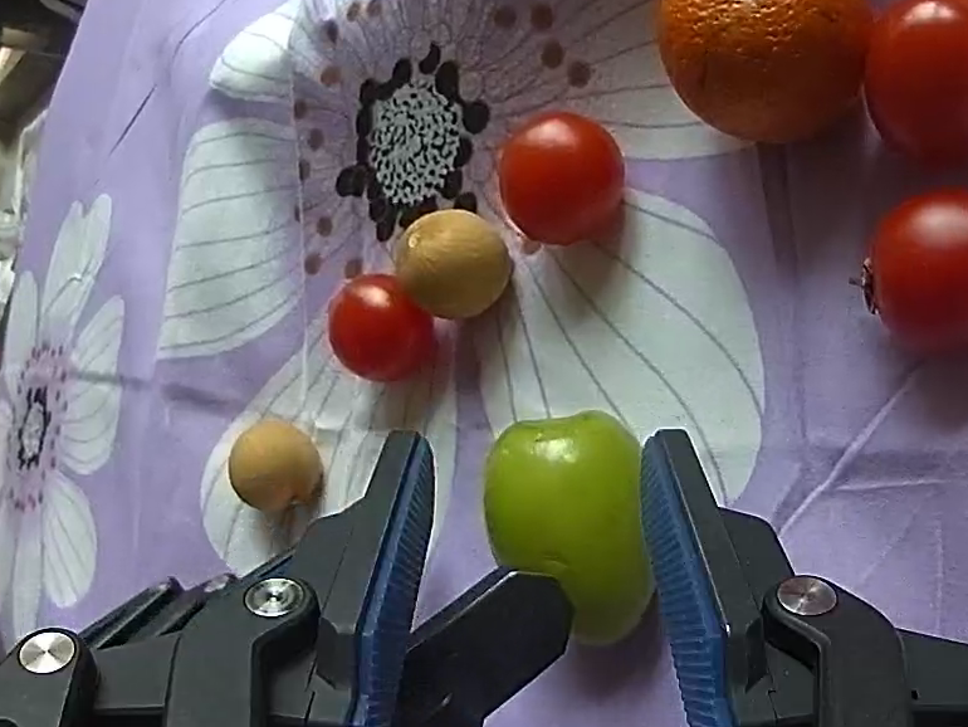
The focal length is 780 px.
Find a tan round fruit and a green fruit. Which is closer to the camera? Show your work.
Tan round fruit: pixel (451, 260), depth ~ 17.5 cm
Green fruit: pixel (563, 517), depth ~ 13.0 cm
Depths: 13.0 < 17.5
Closer to the camera: green fruit
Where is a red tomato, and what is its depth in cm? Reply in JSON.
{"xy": [940, 50], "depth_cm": 11.3}
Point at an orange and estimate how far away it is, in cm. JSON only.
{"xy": [766, 23], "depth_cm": 12.6}
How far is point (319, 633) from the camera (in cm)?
7.5
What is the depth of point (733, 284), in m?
0.15
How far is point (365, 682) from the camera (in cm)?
7.1
